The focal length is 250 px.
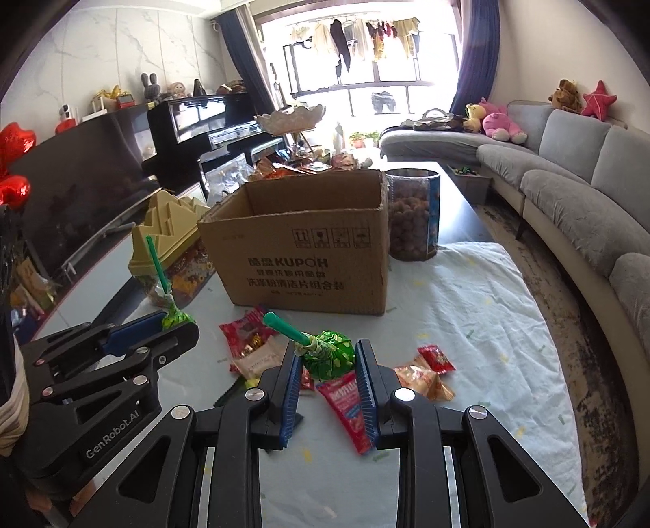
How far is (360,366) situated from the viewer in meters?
0.098

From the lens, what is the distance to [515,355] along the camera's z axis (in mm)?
227

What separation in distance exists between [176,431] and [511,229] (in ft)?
5.236

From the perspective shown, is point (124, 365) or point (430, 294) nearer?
point (124, 365)

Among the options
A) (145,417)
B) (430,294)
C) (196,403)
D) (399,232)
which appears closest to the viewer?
(145,417)

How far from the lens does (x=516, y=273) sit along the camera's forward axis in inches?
13.04

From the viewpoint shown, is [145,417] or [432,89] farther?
[432,89]

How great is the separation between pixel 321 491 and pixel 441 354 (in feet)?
0.610

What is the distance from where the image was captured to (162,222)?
361 mm

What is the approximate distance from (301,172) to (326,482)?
0.569m

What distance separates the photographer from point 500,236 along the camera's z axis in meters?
1.118

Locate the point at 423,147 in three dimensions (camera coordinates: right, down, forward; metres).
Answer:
(0.693, -0.964, 1.545)

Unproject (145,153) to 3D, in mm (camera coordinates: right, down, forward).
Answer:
(-1438, -992, 1391)

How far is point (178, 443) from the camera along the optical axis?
1.88 inches

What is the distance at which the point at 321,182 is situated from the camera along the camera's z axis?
14.26 inches

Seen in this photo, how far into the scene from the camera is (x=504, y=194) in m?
1.150

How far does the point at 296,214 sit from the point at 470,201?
5.310ft

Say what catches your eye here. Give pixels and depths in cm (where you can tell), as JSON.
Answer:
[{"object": "grey sofa", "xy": [581, 203]}, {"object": "white cloth", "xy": [479, 309], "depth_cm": 29.7}]
